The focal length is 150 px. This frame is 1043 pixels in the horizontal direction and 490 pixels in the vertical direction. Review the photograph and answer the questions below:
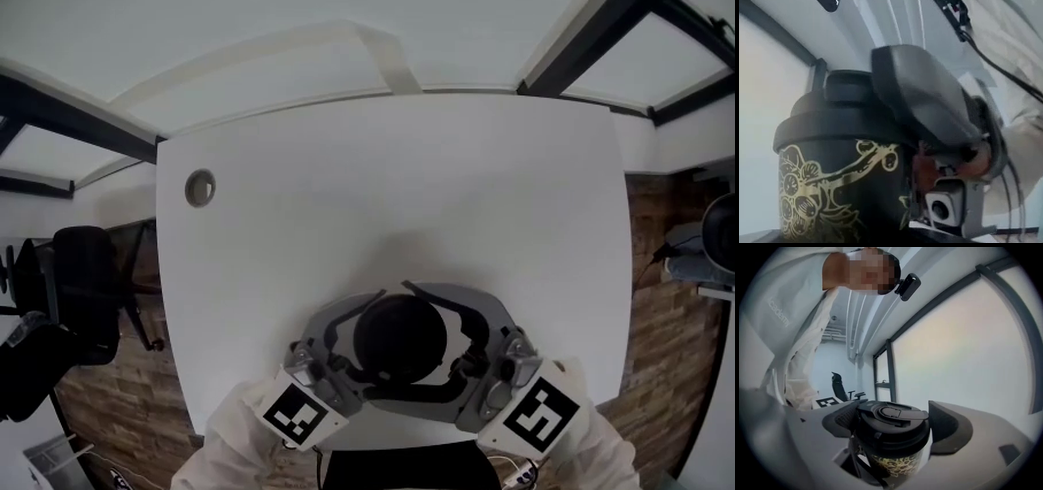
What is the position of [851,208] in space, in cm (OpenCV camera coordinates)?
(-1.8, 4.5, 6.5)

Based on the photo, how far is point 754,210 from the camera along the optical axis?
16.91 inches

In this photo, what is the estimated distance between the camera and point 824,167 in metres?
0.067

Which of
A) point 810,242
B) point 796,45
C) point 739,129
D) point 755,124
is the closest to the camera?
point 810,242

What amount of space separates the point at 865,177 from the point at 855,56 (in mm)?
1354

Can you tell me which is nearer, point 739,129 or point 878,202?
point 878,202

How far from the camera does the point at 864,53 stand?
4.336 ft

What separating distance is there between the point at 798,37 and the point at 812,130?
1.224 metres

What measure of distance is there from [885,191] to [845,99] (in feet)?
0.187

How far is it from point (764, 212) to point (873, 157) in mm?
865

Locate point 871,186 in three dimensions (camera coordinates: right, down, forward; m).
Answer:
(-0.009, 0.034, 0.073)

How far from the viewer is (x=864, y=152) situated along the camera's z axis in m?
0.076

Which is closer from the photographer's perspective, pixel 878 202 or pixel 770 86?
pixel 878 202

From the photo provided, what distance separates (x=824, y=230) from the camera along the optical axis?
0.058 metres

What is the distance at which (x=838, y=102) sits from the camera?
0.264ft

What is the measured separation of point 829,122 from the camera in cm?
7.2

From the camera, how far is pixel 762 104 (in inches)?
24.01

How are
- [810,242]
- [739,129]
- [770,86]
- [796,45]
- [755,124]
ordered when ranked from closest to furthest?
1. [810,242]
2. [739,129]
3. [755,124]
4. [770,86]
5. [796,45]

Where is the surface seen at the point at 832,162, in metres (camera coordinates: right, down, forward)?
(-0.029, 0.021, 0.069)

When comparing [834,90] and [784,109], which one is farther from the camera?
[784,109]

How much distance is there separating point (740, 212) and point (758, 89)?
0.668 m

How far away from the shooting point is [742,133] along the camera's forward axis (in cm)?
46.9

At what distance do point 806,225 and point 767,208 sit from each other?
83.4cm
